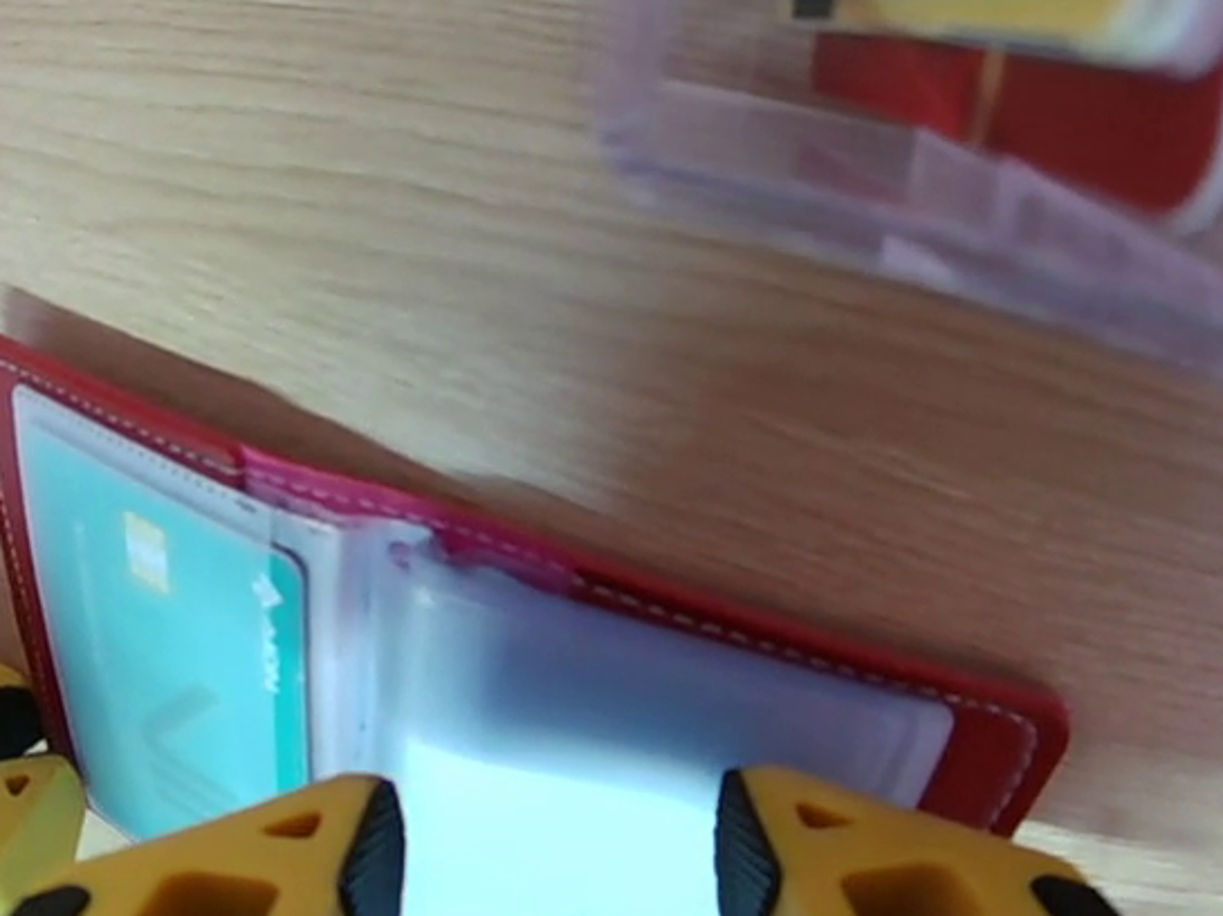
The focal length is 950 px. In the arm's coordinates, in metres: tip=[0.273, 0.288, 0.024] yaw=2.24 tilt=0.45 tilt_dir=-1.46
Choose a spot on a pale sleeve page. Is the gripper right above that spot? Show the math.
Pale sleeve page: pixel (564, 762)
Where the gripper would land: (604, 754)
Gap right in the picture ~ -0.005 m
Gap up in the picture ~ -0.003 m
Picture right, in the arm's axes = (cos(yaw), sin(yaw)) = (cos(2.24), sin(2.24)) = (-0.620, 0.784)
Picture up, in the arm's axes = (-sin(yaw), cos(yaw)) = (-0.784, -0.620)
Move = gap right * picture right + gap up * picture up = -0.005 * (-0.620, 0.784) + (-0.003) * (-0.784, -0.620) = (0.005, -0.002) m
Goal = tip + move = (0.273, 0.288) + (0.005, -0.002) = (0.278, 0.286) m
Distance to move = sqrt(0.005**2 + (-0.002)**2) = 0.005 m
Lined up (within 0.02 m)? 0.005 < 0.02, so yes
